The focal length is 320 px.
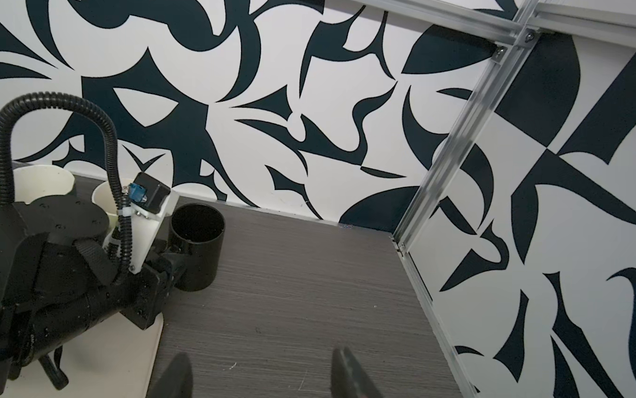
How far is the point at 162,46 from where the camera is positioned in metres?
0.50

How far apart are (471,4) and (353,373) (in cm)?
61.7

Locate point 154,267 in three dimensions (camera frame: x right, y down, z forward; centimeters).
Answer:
(-17.9, 7.0, 32.2)

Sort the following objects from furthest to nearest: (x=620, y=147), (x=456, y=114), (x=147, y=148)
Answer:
1. (x=456, y=114)
2. (x=147, y=148)
3. (x=620, y=147)

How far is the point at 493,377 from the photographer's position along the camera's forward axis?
54.7 cm

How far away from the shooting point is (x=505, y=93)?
1.987 ft

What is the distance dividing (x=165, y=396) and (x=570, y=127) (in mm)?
580

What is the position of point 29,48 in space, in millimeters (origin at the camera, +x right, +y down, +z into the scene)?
(-495, -242, 457)

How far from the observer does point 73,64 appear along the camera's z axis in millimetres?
484

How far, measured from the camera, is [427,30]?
0.56 m

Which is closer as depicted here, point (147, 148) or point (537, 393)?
point (537, 393)

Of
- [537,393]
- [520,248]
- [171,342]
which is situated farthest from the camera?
[520,248]

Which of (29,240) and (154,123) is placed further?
(154,123)

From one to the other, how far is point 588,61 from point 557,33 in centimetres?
7.5

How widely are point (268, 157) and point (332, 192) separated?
0.16 metres

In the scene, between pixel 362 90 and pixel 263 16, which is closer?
pixel 263 16

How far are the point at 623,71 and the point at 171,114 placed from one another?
2.147 feet

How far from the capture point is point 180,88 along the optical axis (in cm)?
54.0

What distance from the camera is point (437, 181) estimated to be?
0.71 metres

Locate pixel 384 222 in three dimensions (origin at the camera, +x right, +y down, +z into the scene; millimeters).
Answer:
(144, 49, 780)

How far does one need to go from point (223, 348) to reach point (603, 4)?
2.169 feet

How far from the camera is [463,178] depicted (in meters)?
0.67

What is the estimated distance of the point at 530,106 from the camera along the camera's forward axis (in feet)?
1.83
